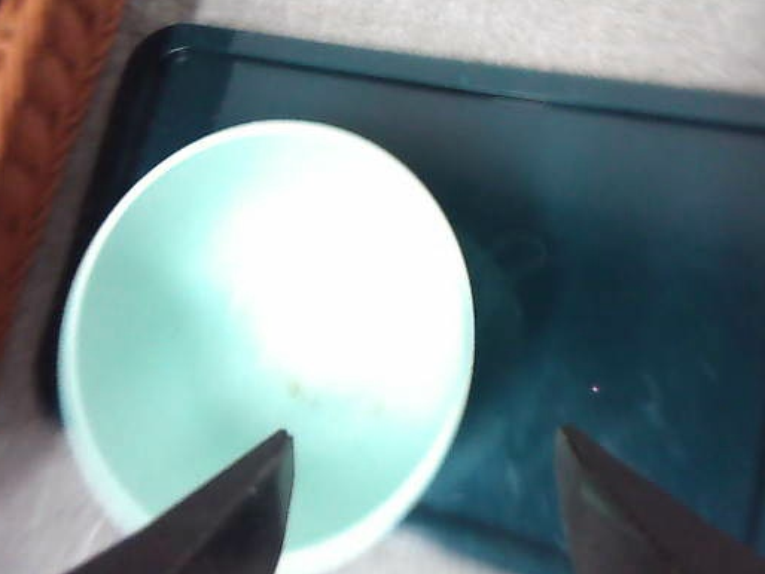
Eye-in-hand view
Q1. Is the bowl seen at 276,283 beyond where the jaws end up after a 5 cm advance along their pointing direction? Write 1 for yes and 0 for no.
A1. 1

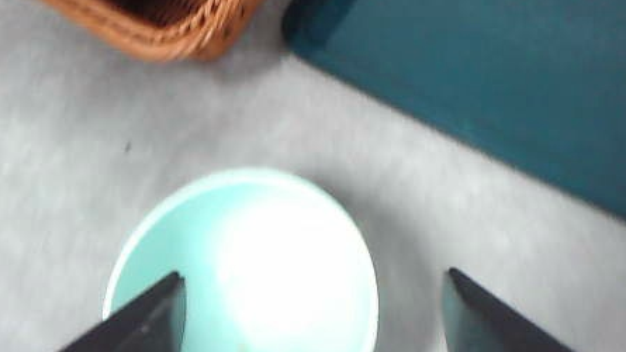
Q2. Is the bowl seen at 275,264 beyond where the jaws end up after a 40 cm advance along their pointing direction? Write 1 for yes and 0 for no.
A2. 0

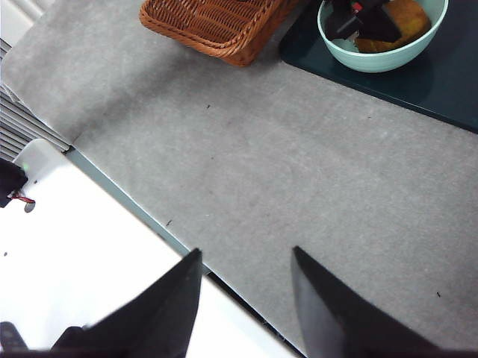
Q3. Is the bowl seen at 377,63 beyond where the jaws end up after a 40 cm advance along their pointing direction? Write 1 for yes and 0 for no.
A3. 0

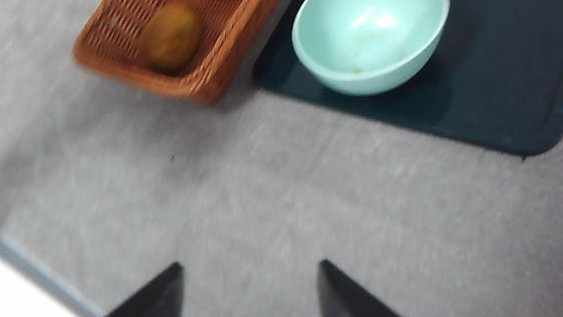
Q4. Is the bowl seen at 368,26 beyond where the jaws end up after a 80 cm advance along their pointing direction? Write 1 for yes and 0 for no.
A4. 0

